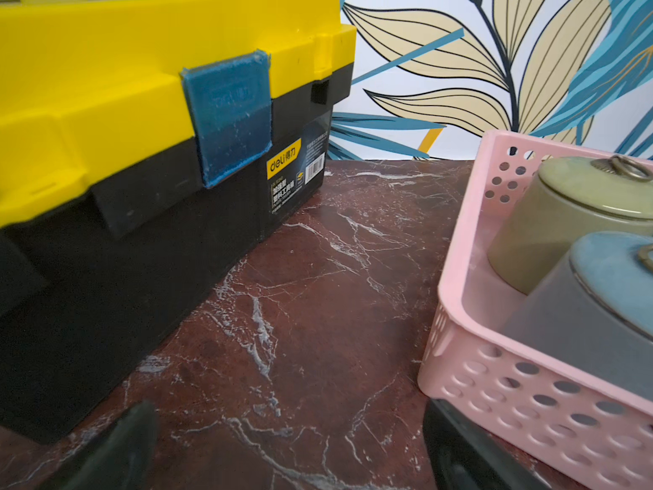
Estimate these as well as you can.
how much do we translate the arm in the plane perpendicular to the gripper's axis to target the blue tea canister located at (604, 314)
(a) 15.1 cm right; 0.2 cm up (b) 15.1 cm left; 0.2 cm up
Answer:
a
Which way should I jog the tool to line it up with the basket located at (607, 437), left or right?
(a) right (b) left
Answer:
a
What distance along the pointing axis separates the jaws from the blue tea canister located at (604, 314)?
(a) 4.5 cm (b) 3.1 cm (c) 9.9 cm (d) 6.7 cm
Answer:
a
how far in front of the tool tip is the basket, along the approach
Answer:
1.6 cm
